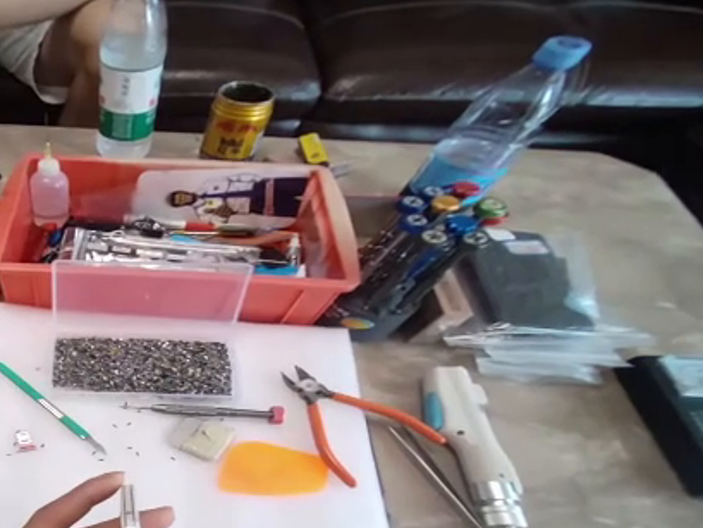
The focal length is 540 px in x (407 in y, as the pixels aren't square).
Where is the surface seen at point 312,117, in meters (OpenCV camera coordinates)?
(-0.079, -0.327, 1.156)

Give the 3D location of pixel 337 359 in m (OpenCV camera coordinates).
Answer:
(-0.002, 0.099, 0.489)

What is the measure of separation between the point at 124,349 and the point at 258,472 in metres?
0.162

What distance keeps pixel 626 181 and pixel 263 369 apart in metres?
0.610

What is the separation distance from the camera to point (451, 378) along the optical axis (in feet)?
1.674

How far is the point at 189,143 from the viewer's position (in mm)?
748

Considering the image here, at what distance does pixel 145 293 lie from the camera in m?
0.432

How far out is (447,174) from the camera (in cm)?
66.4

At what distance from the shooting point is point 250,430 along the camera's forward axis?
0.391m

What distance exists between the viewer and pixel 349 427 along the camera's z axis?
431 mm

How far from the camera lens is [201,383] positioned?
40.8 cm

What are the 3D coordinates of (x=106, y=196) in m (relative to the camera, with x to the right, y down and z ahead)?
(-0.217, -0.099, 0.530)

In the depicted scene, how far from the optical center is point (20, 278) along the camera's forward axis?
1.313ft

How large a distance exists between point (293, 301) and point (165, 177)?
0.672 ft

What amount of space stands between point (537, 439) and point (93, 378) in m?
0.364

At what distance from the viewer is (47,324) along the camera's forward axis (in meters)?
0.398
